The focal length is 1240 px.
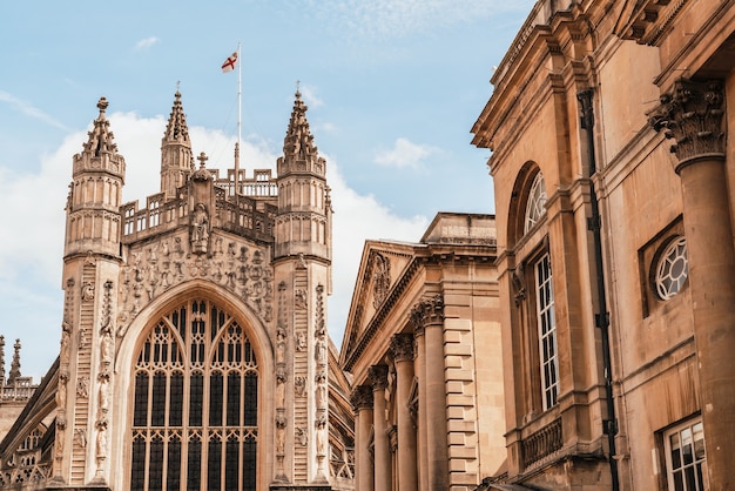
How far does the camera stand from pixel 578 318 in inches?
754

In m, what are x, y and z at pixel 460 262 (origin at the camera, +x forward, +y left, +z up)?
(29.84, -2.25, -0.41)

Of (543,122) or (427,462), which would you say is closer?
(543,122)

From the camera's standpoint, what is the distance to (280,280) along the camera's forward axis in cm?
4891

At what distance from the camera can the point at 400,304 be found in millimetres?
32094

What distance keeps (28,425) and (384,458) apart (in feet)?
69.5

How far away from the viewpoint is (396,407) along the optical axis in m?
33.7

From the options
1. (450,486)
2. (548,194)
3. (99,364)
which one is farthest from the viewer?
(99,364)

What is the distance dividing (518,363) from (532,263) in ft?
5.84

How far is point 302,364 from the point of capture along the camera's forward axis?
47.4 meters

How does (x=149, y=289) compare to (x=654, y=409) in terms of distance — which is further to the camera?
(x=149, y=289)

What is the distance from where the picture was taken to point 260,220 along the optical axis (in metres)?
50.8

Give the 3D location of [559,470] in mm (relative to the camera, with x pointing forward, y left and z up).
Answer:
(18891, -2925, -3426)

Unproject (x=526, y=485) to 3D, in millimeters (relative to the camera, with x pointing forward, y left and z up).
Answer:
(20594, -2642, -3988)

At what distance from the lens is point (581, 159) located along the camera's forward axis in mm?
19609

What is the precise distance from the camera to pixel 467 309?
29.5 meters

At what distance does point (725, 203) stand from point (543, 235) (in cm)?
685

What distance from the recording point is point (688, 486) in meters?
16.1

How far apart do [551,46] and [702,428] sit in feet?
26.2

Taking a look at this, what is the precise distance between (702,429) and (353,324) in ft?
78.2

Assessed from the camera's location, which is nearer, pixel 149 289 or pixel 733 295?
pixel 733 295

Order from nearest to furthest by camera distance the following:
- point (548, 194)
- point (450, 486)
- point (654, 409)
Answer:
point (654, 409) < point (548, 194) < point (450, 486)

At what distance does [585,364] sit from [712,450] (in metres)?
5.38
